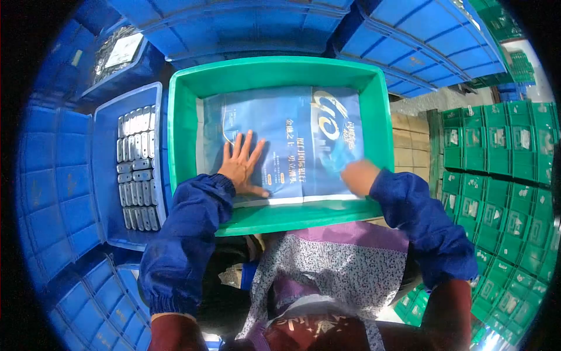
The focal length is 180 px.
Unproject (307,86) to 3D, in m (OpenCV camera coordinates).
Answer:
(0.040, -0.252, 0.414)

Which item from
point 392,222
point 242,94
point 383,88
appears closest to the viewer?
point 392,222

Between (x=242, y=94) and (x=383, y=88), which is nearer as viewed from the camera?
(x=383, y=88)

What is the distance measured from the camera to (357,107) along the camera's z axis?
43.3cm

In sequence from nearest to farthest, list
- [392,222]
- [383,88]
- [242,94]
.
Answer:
[392,222] < [383,88] < [242,94]

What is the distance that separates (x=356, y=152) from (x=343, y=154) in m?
0.037

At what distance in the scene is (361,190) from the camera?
15.58 inches

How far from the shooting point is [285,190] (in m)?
0.466

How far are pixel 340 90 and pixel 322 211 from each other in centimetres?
31.6

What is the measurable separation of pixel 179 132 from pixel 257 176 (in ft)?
0.737

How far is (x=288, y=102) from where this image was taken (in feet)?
1.408

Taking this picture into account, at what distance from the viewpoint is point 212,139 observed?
0.429m

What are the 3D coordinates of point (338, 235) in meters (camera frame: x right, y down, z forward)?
(0.144, 0.156, 0.531)

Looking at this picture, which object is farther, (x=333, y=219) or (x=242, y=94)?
(x=242, y=94)

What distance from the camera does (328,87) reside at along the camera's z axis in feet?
1.372

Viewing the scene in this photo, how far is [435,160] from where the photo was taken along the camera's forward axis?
793mm

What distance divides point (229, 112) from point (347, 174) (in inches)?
12.93

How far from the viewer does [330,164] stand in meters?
0.465

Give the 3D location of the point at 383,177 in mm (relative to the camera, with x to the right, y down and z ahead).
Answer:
(158, -12, 283)

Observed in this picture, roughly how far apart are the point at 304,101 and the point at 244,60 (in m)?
0.191

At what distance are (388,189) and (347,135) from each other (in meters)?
0.231

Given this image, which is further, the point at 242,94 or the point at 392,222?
the point at 242,94

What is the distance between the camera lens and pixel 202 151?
1.375 ft
